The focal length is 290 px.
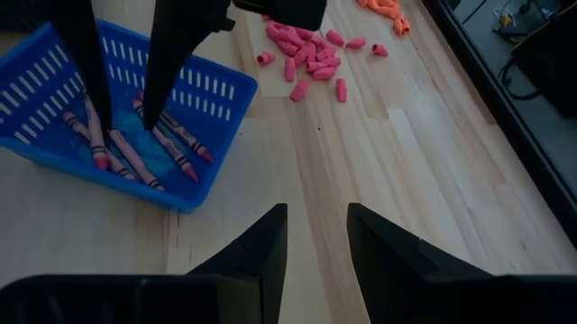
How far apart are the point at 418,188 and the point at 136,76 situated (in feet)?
0.908

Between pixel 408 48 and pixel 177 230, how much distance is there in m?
0.367

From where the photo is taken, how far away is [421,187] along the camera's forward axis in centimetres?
28.8

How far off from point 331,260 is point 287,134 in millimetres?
120

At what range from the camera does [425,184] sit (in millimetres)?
291

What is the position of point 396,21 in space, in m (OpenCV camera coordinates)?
(0.146, -0.200, 0.408)

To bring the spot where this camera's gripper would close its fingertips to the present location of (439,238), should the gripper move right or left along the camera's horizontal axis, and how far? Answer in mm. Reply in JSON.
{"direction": "right", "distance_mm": 123}

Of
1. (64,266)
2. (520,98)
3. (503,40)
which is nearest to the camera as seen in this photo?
(64,266)

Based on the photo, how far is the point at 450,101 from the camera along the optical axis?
1.192 ft

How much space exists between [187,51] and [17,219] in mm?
165

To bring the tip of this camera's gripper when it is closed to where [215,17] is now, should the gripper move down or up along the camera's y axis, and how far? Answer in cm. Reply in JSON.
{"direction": "up", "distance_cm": 8.8}

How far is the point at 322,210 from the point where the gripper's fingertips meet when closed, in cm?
14.3

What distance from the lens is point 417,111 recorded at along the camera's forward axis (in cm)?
33.9

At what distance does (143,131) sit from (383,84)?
0.864 ft

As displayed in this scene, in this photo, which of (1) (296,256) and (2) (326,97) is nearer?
(1) (296,256)

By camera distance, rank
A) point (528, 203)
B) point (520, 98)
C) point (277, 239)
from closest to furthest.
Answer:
point (277, 239) → point (528, 203) → point (520, 98)

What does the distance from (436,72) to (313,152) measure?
0.231m

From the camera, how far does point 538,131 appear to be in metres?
1.732

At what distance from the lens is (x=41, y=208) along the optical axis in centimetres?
19.9

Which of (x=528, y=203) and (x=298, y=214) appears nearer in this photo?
(x=298, y=214)

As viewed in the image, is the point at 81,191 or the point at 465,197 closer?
the point at 81,191

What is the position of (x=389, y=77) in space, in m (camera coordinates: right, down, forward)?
(0.118, -0.105, 0.356)

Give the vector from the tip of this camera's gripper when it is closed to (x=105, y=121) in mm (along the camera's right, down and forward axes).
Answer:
(-111, -42, 48)

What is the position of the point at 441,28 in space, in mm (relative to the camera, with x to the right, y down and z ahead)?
(224, -204, 436)

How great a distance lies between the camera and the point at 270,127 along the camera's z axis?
0.910ft

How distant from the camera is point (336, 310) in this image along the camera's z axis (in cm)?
21.4

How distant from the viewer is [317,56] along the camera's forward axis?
0.330 meters
